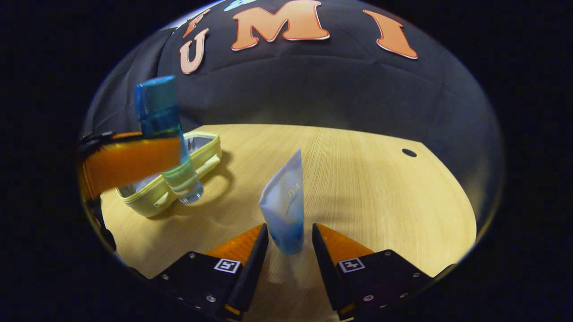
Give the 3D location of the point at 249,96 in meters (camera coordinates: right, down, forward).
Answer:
(-0.158, -0.309, 0.499)

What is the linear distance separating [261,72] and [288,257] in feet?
1.890

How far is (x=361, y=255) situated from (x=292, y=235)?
0.210 ft

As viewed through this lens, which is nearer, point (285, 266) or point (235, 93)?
point (285, 266)

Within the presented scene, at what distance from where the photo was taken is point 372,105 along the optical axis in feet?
1.256

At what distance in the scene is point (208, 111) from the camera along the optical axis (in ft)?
1.958

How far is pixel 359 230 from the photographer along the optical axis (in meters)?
0.162

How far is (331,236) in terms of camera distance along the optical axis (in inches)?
4.41

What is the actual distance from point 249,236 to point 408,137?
60.7 centimetres

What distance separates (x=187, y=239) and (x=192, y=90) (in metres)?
0.753

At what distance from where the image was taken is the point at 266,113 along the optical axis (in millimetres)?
544

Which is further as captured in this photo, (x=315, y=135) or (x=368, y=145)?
(x=315, y=135)

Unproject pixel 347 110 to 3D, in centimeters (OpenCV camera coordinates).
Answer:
(20.1, -21.2, 43.4)

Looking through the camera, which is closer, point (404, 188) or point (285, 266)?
point (285, 266)

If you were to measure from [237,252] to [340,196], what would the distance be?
0.188 metres

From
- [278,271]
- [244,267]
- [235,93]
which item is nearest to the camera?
[244,267]

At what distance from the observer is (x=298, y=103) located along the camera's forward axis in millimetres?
471

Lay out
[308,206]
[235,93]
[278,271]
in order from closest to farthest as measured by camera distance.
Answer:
[278,271] < [308,206] < [235,93]

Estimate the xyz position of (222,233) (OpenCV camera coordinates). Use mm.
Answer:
(-94, 110, 168)

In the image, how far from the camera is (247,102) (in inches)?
20.50

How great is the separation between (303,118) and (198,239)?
52.0 cm

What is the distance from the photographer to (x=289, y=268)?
0.125m

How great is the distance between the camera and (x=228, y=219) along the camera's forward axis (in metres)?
0.191
